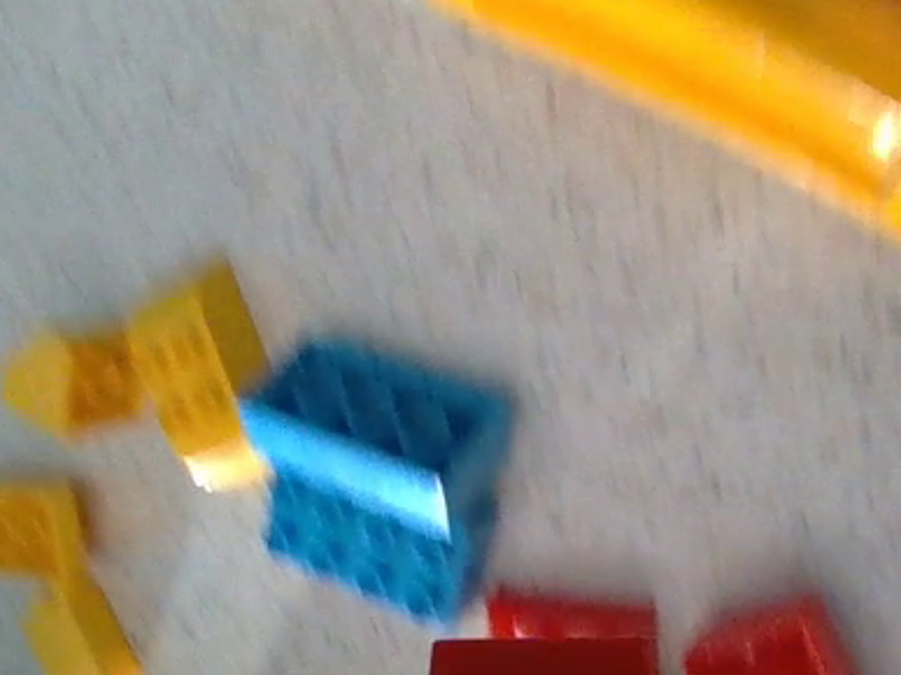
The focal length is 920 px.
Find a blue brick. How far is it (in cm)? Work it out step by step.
Position in the image: (410, 438)
Edges: (257, 392), (497, 472)
Size in pixels = sqrt((497 - 257)**2 + (472 - 392)**2) = 253 px
Actual size ~ 6.6 cm
Distance from the camera = focal length * actual size / size in pixels = 920 * 6.6 / 253 = 24.0 cm
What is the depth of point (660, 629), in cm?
23.9
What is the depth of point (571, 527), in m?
0.243
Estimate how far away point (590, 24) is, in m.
0.172
